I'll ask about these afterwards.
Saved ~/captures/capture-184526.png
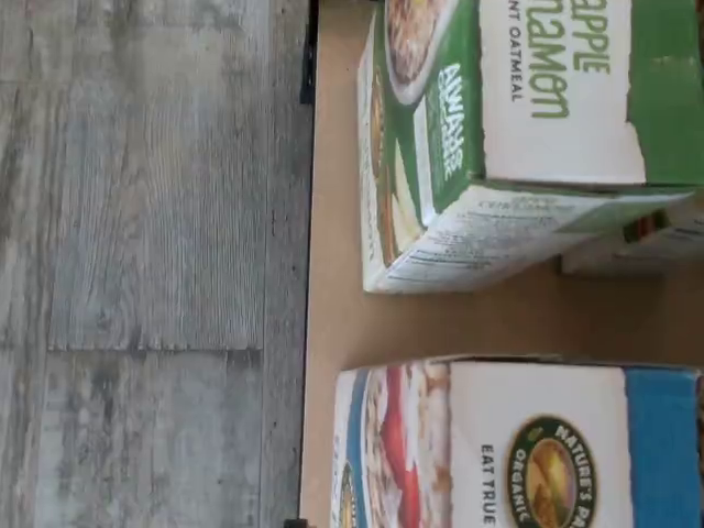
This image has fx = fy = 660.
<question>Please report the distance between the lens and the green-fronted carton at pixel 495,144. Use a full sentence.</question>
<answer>From where the picture was taken, the green-fronted carton at pixel 495,144 is about 0.163 m away.</answer>
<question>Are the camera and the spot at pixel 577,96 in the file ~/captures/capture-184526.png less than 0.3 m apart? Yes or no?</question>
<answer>yes</answer>
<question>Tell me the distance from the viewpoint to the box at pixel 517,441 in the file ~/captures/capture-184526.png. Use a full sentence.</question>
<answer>The estimated depth of the box at pixel 517,441 in the file ~/captures/capture-184526.png from the camera is 0.150 m.</answer>
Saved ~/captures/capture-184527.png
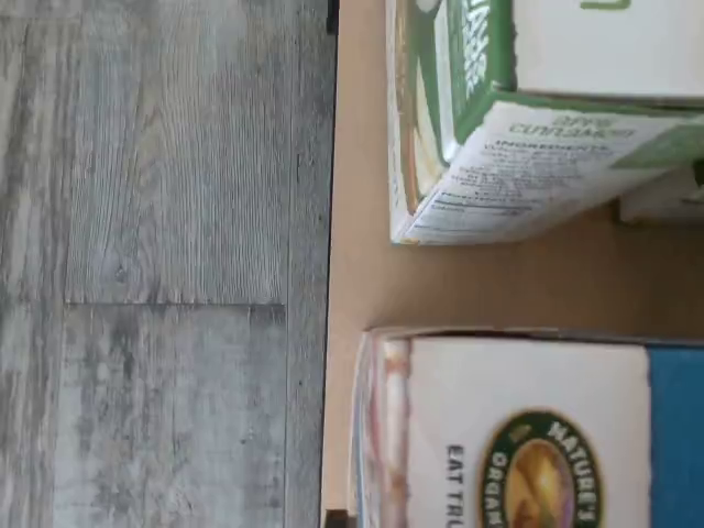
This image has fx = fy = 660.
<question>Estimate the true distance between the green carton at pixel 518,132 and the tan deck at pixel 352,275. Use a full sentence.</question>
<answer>The estimated distance from the tan deck at pixel 352,275 to the green carton at pixel 518,132 is 0.188 m.</answer>
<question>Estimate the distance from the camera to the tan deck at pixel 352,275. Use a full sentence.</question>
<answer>In camera coordinates, the tan deck at pixel 352,275 has a depth of 0.323 m.</answer>
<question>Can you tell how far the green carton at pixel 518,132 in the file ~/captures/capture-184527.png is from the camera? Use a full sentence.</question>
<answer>The camera sees the green carton at pixel 518,132 in the file ~/captures/capture-184527.png at a depth of 0.140 m.</answer>
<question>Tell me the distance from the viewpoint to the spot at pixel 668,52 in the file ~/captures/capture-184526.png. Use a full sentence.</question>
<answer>The range from the camera to the spot at pixel 668,52 in the file ~/captures/capture-184526.png is 0.175 m.</answer>
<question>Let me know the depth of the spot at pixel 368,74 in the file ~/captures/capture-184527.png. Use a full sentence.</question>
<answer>The range from the camera to the spot at pixel 368,74 in the file ~/captures/capture-184527.png is 0.332 m.</answer>
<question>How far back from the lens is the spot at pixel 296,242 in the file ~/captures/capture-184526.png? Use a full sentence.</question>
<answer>Looking through the camera, the spot at pixel 296,242 in the file ~/captures/capture-184526.png is about 0.441 m away.</answer>
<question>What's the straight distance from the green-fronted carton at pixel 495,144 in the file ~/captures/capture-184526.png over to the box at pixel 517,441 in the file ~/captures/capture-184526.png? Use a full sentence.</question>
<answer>The distance separating the green-fronted carton at pixel 495,144 in the file ~/captures/capture-184526.png and the box at pixel 517,441 in the file ~/captures/capture-184526.png is roughly 0.071 m.</answer>
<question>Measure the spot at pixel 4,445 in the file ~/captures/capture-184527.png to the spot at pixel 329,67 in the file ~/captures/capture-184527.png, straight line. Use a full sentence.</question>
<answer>Taking depth into account, the spot at pixel 4,445 in the file ~/captures/capture-184527.png and the spot at pixel 329,67 in the file ~/captures/capture-184527.png are 0.297 m apart.</answer>
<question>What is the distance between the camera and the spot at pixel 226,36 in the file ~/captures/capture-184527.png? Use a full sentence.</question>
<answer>The spot at pixel 226,36 in the file ~/captures/capture-184527.png sits 0.417 m from the camera.</answer>
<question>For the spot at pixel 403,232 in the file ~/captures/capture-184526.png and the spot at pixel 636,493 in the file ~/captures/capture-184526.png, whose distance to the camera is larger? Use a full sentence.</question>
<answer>Checking the spot at pixel 403,232 in the file ~/captures/capture-184526.png against the spot at pixel 636,493 in the file ~/captures/capture-184526.png, the farther from the camera turns out to be the spot at pixel 403,232 in the file ~/captures/capture-184526.png.</answer>
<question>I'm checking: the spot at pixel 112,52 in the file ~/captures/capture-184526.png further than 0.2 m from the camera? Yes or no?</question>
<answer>yes</answer>
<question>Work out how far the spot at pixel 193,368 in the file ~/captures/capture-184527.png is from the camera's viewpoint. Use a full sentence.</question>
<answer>Relative to the camera, the spot at pixel 193,368 in the file ~/captures/capture-184527.png sits at a depth of 0.394 m.</answer>
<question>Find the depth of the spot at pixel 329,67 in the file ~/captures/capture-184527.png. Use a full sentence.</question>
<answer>The z-distance from the camera to the spot at pixel 329,67 in the file ~/captures/capture-184527.png is 0.415 m.</answer>
